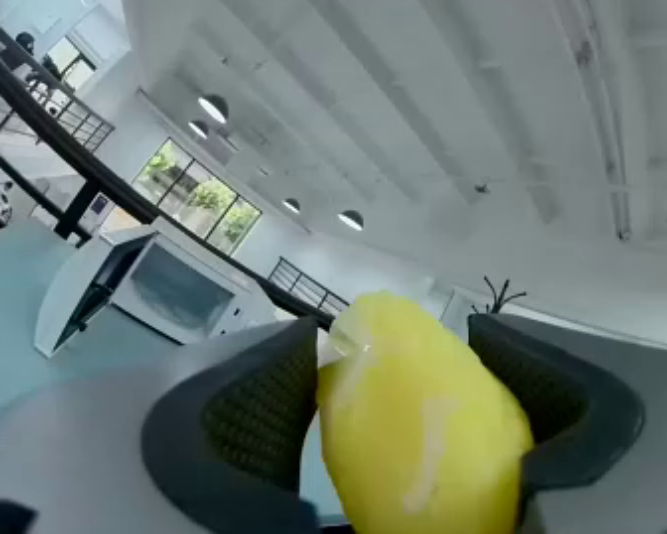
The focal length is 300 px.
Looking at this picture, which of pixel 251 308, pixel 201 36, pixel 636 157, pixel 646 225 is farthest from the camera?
pixel 201 36

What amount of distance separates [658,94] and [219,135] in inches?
288.19

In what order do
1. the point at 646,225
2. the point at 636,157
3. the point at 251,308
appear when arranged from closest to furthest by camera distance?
the point at 251,308, the point at 636,157, the point at 646,225

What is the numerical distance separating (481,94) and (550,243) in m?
2.747

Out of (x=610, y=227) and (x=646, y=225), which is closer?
(x=646, y=225)

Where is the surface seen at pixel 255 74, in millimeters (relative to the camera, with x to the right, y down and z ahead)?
(-1466, -3144, 4381)

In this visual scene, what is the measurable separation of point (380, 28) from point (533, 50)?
1.677 meters

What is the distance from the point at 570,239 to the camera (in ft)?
12.020

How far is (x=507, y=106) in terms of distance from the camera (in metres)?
2.482

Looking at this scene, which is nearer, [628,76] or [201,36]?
[628,76]

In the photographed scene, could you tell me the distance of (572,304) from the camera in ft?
11.272

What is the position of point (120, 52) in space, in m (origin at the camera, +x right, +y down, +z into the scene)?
(-3.490, -2.950, 3.465)

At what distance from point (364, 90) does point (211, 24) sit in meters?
2.781

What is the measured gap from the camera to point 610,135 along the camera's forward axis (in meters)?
1.753

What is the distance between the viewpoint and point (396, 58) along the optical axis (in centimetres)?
281.8

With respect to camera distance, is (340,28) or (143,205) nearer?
(143,205)

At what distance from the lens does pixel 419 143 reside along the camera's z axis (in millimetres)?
4055

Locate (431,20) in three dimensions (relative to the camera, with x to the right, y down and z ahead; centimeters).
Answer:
(79.8, -209.2, 189.7)

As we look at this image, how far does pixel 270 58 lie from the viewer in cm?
378.4

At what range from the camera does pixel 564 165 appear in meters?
2.715

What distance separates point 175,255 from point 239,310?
0.244 meters

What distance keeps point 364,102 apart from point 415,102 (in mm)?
892

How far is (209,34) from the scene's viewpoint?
389.3cm
